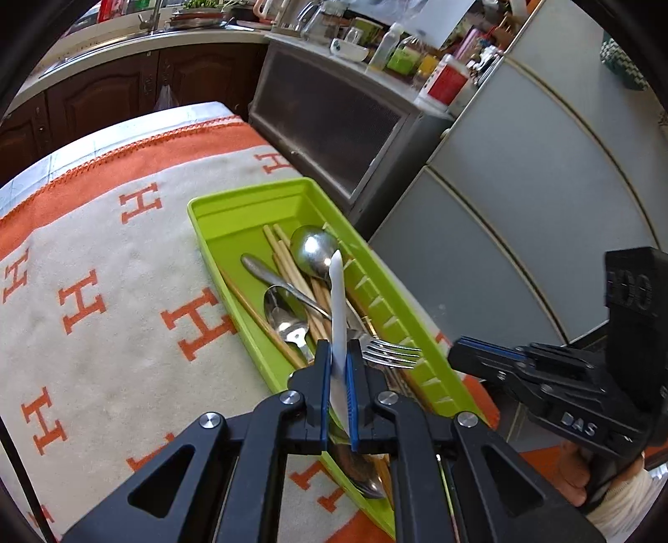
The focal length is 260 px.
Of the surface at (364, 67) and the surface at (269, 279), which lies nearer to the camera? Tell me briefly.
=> Looks like the surface at (269, 279).
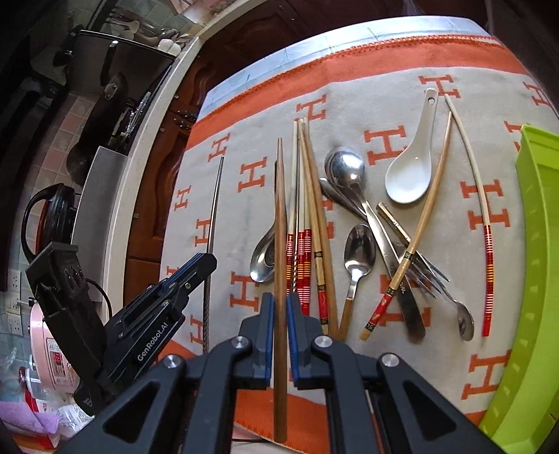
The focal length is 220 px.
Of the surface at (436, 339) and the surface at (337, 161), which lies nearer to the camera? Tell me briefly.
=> Looks like the surface at (436, 339).
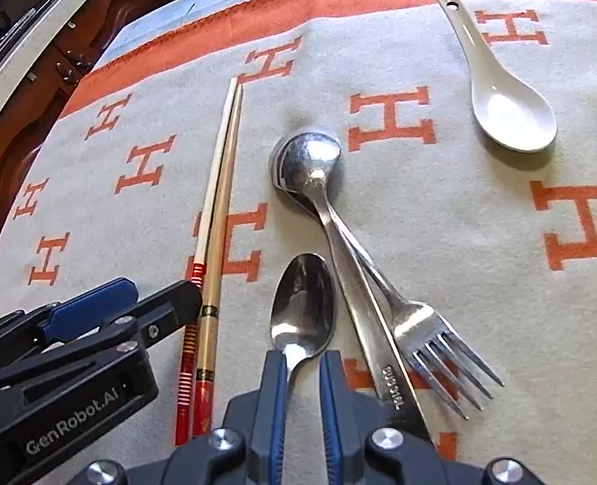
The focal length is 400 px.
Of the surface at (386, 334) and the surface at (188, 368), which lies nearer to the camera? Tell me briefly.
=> Looks like the surface at (386, 334).
